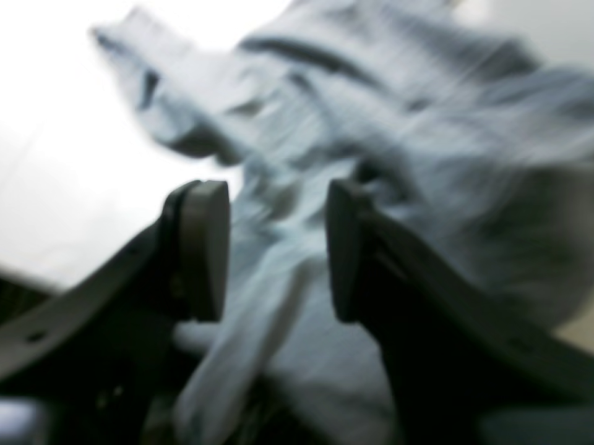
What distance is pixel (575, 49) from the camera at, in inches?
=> 11.8 inches.
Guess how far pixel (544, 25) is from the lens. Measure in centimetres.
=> 31.0 centimetres.
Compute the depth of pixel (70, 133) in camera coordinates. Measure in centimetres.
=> 34.7 centimetres.
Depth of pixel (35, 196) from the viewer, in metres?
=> 0.328 metres.
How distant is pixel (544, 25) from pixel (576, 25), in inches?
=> 1.0 inches.
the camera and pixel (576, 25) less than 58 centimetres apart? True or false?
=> True.
